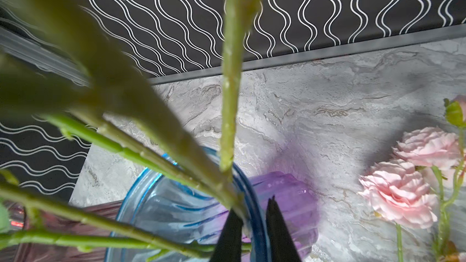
For this frame, decide whether the end effector is aligned with the green stem at x=231, y=191 to within 41 mm. True or false?
True.
